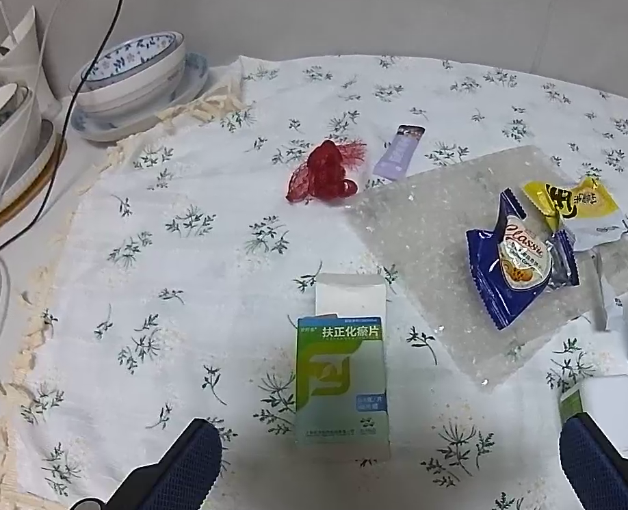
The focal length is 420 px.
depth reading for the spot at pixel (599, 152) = 39.2 centimeters
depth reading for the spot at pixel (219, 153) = 41.6 centimeters
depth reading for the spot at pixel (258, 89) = 49.8 centimeters
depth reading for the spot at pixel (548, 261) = 25.9 centimeters
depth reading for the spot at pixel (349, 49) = 52.1 centimeters
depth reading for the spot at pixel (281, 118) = 44.8 centimeters
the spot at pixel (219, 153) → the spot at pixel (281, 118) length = 8.1 centimeters
